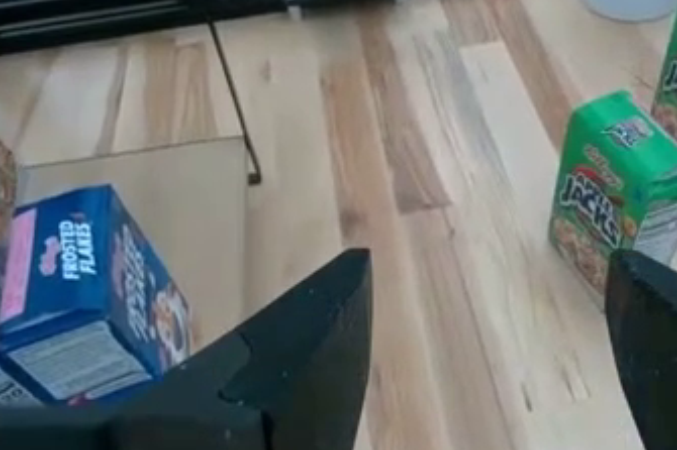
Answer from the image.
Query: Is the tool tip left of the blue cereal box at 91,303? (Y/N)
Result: N.
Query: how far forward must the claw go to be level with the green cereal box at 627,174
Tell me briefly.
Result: Around 231 millimetres forward.
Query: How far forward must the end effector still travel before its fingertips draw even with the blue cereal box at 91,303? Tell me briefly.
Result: I'd say 118 millimetres.
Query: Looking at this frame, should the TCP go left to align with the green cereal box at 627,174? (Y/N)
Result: N.
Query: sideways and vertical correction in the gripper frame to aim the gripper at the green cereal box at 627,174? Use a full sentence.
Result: It's 94 millimetres right and 70 millimetres down in the gripper's frame.
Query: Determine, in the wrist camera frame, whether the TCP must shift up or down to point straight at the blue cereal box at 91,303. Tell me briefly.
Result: Go down.
